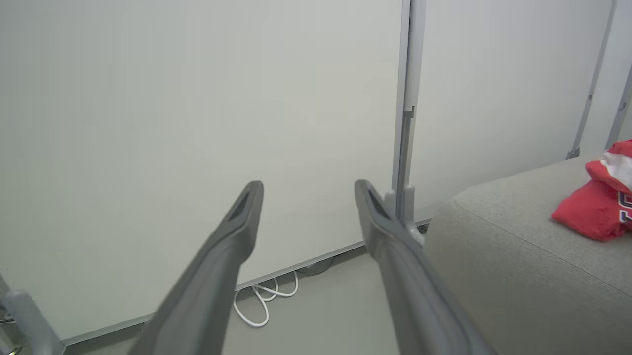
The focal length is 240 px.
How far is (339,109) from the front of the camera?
24.72 inches

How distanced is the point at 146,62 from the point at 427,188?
2.858 feet

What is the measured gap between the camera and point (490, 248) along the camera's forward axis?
1.388 ft

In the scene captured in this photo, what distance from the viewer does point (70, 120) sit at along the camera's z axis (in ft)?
1.38

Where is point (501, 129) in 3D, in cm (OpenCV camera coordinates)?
(71.5, -15.2, 91.3)

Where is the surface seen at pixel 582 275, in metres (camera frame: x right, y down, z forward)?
(0.368, 0.147, 0.311)

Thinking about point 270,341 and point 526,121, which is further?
point 526,121

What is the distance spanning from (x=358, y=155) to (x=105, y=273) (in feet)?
2.23

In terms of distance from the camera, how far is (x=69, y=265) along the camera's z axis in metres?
0.49

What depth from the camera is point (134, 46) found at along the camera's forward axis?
1.394ft

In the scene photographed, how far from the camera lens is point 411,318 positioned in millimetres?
57

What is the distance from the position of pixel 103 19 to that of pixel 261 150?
1.207 feet

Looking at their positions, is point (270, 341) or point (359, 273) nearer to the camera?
point (270, 341)

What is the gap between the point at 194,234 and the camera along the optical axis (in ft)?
1.90

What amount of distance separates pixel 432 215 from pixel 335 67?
2.216 feet

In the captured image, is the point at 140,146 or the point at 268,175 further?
the point at 268,175

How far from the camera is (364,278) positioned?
30.25 inches
